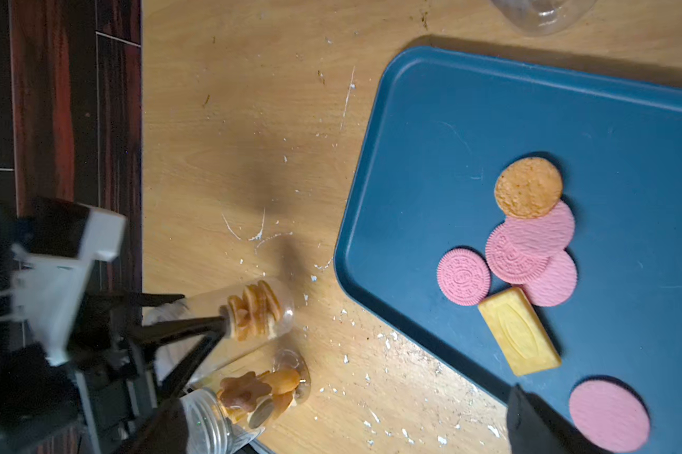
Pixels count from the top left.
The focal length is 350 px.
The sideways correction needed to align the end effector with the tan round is 127 millimeters right.
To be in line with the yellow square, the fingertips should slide 119 millimeters right.
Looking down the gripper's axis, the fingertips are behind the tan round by 167 millimeters.
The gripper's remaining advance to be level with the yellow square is 135 millimeters.
